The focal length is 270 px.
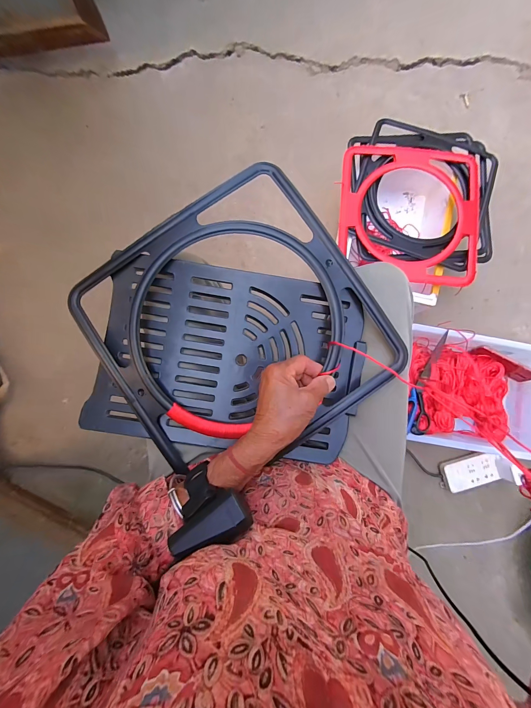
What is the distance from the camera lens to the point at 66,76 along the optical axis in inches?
33.52

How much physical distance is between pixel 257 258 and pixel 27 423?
819mm

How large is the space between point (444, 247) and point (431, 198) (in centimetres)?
26.3

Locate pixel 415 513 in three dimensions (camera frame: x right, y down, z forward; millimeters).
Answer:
(432, 459, 787)

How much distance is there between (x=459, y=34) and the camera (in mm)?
950

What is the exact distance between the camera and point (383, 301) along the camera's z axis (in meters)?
0.383

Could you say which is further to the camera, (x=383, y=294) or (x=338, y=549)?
(x=383, y=294)

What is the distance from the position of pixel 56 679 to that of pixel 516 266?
124.8 centimetres

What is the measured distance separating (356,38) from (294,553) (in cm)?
143.0

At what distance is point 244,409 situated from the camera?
366 mm

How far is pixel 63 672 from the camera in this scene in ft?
0.541

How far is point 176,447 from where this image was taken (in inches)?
13.78

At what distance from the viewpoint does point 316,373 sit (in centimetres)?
33.7

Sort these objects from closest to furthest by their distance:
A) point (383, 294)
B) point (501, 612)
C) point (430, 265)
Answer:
1. point (383, 294)
2. point (430, 265)
3. point (501, 612)

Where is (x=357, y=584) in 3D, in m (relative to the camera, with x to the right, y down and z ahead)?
(0.071, 0.179, 0.213)

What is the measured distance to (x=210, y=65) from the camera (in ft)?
2.914

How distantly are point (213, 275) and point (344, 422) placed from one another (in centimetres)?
26.4

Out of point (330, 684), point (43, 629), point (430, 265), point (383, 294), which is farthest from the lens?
point (430, 265)

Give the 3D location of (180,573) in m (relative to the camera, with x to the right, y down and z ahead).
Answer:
(-0.064, 0.166, 0.208)

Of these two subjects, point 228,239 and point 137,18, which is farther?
point 137,18

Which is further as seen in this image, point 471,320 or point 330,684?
point 471,320

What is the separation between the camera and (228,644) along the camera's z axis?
15.9 cm

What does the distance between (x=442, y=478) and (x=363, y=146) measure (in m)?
0.924
